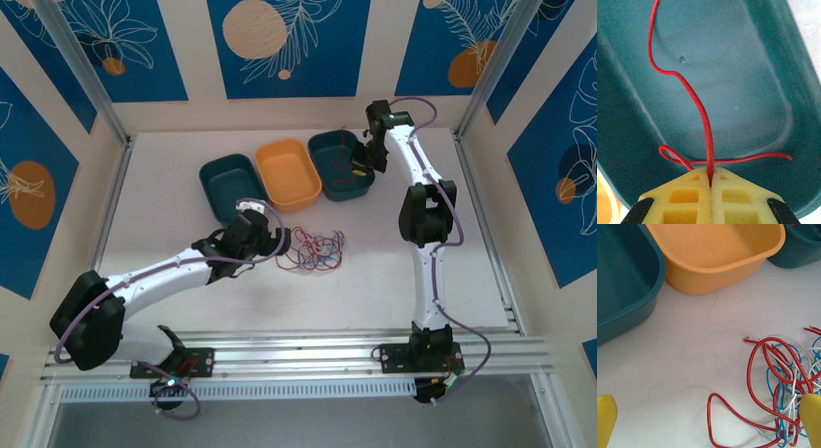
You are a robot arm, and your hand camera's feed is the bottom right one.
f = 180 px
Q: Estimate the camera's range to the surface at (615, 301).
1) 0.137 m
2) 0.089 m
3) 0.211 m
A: 3)
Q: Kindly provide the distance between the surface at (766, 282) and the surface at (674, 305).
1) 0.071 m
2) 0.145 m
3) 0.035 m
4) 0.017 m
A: 2)
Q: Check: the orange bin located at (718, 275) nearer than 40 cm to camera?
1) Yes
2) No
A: 1)
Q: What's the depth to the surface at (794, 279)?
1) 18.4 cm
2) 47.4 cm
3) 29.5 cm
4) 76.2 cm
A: 3)
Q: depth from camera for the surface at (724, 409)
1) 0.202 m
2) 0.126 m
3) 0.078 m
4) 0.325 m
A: 1)
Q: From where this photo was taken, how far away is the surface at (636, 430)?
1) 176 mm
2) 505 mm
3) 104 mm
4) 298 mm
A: 1)
